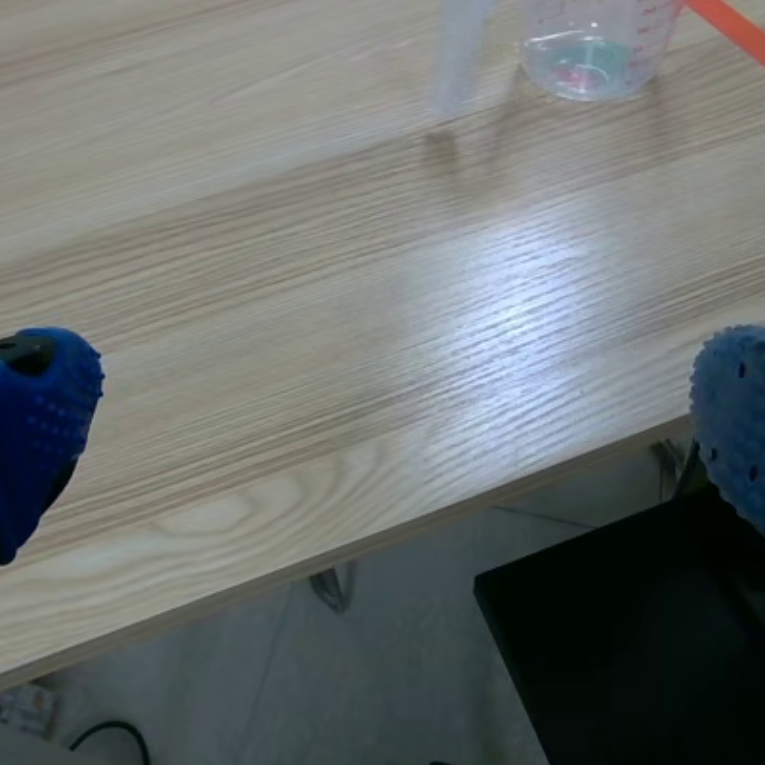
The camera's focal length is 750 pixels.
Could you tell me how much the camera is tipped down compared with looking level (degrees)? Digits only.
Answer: 58
